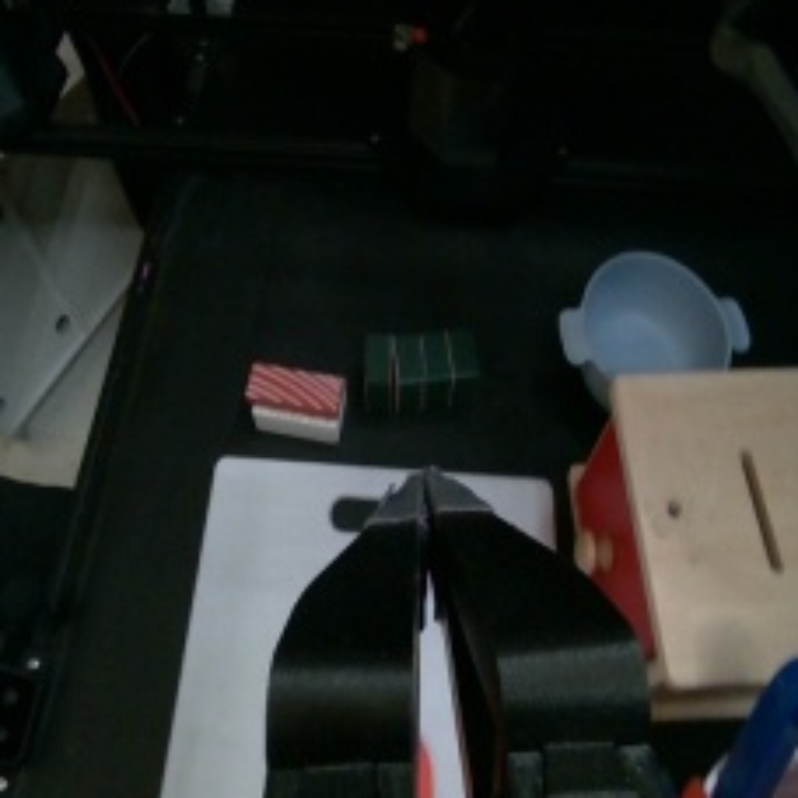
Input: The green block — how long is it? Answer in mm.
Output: Approximately 93 mm.
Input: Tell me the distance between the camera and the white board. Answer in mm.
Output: The depth is 381 mm.
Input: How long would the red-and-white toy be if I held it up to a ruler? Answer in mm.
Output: I'd put the red-and-white toy at 78 mm.
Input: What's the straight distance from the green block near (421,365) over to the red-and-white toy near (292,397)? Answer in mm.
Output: About 105 mm, straight-line.
